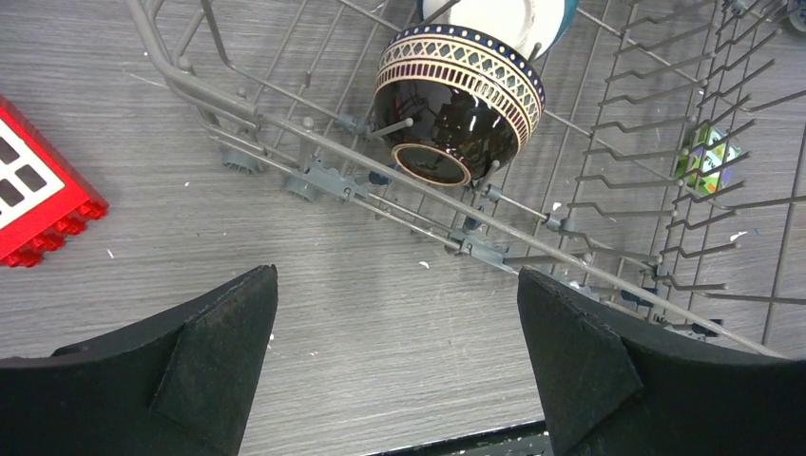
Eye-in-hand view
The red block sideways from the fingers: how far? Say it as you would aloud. Twenty-one centimetres left
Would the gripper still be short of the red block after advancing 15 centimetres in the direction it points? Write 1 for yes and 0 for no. 0
